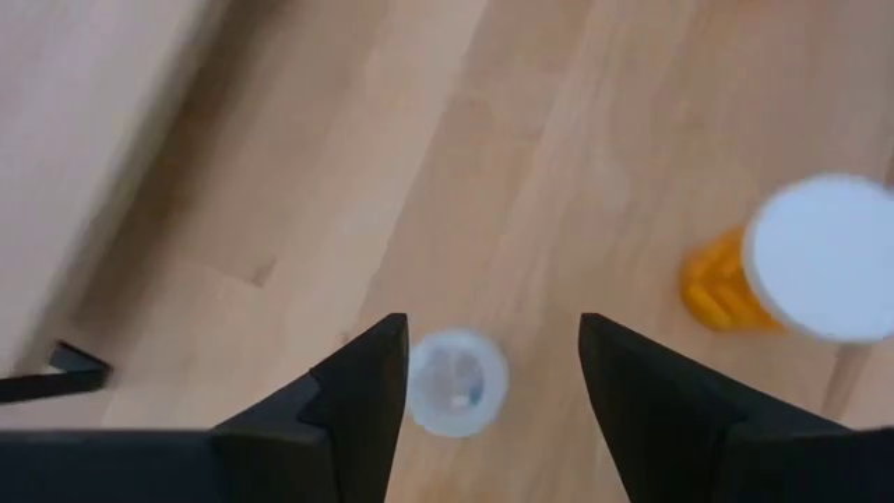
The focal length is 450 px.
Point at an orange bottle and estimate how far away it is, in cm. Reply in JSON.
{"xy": [819, 266], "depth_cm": 12.0}
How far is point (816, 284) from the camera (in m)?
0.12
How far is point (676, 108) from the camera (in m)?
0.20
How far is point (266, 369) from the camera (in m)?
0.20
